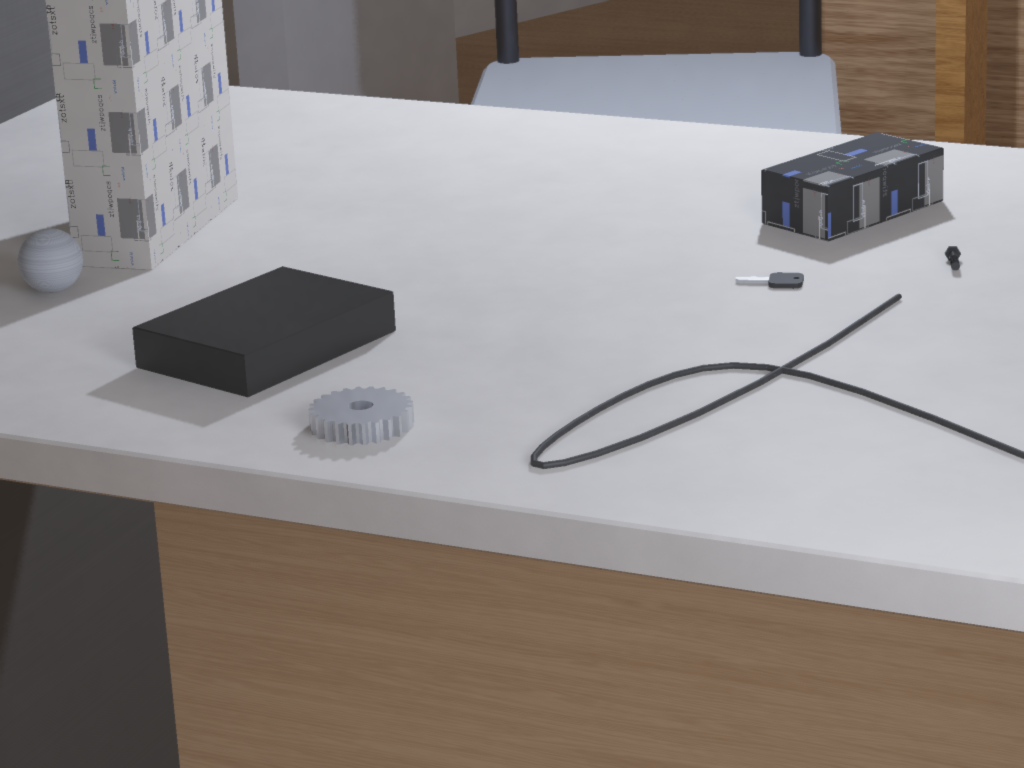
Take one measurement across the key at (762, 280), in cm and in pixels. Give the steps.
Actual span ≈ 4.3 cm
Opposite edges: (736, 280), (803, 280)
Span in pixels = 803 - 736 = 67 px
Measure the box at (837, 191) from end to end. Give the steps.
Actual span ≈ 13.7 cm
Opposite edges: (762, 216), (943, 157)
Span in pixels = √((943 - 762)² + (216 - 157)²) = 190 px
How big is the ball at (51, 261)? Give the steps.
Actual span ≈ 4.2 cm
Opposite edges: (27, 237), (72, 282)
Span in pixels = √((72 - 27)² + (282 - 237)²) = 64 px
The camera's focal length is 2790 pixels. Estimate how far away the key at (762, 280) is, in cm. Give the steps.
Depth = focal length × actual span / span in pixels = 2790 × 4.3 / 67 = 179.1 cm
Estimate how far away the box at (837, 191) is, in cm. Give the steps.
Depth = focal length × actual span / span in pixels = 2790 × 13.7 / 190 = 201.2 cm
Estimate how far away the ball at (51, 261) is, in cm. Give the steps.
Depth = focal length × actual span / span in pixels = 2790 × 4.2 / 64 = 183.1 cm
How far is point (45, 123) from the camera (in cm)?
225.8
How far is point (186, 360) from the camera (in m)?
1.685
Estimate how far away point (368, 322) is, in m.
1.735
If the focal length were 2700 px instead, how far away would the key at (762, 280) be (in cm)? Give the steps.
Depth = focal length × actual span / span in pixels = 2700 × 4.3 / 67 = 173.3 cm
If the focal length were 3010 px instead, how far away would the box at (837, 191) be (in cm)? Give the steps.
Depth = focal length × actual span / span in pixels = 3010 × 13.7 / 190 = 217.0 cm
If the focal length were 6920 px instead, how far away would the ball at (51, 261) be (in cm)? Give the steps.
Depth = focal length × actual span / span in pixels = 6920 × 4.2 / 64 = 454.1 cm
